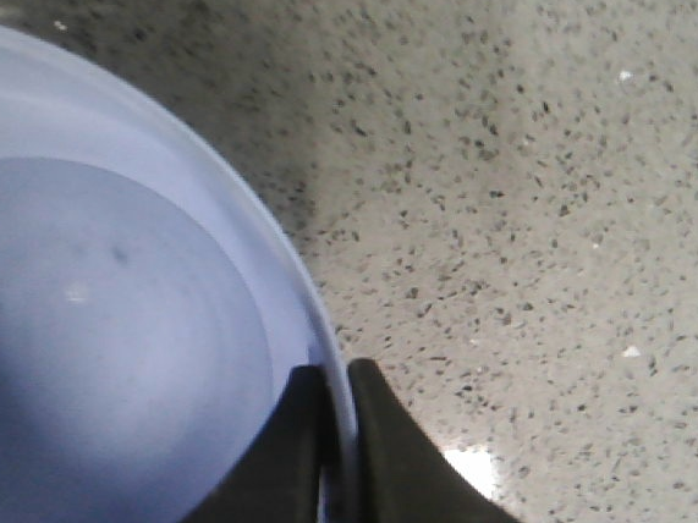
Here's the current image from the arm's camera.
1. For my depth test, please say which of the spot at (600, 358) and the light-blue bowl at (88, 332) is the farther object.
spot at (600, 358)
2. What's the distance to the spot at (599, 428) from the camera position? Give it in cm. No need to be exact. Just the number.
18
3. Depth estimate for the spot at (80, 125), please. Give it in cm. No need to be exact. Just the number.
13
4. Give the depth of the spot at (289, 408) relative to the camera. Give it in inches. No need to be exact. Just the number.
4
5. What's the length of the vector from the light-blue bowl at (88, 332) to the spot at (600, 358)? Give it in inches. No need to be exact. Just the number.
6
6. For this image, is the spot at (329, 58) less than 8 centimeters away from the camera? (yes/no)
No.
